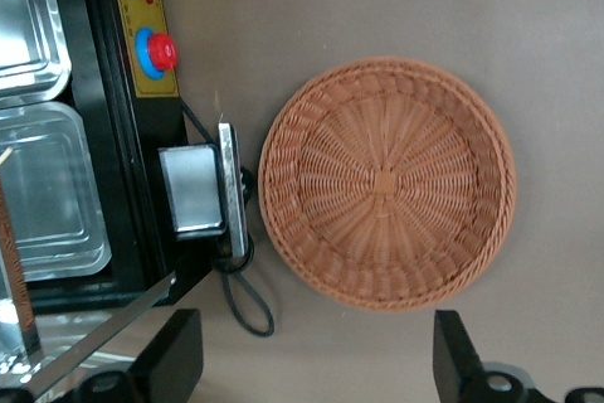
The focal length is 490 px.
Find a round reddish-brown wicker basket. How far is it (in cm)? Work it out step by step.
Pixel: (388, 173)
Edges: (259, 183), (515, 183)
Span in the image = 515 − 259 = 256 px
True span ≈ 28.9 cm
Distance = focal length × true span / span in the image = 490 × 28.9 / 256 = 55.3 cm
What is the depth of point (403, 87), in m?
0.559
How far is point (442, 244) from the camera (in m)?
0.595
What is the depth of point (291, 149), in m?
0.586
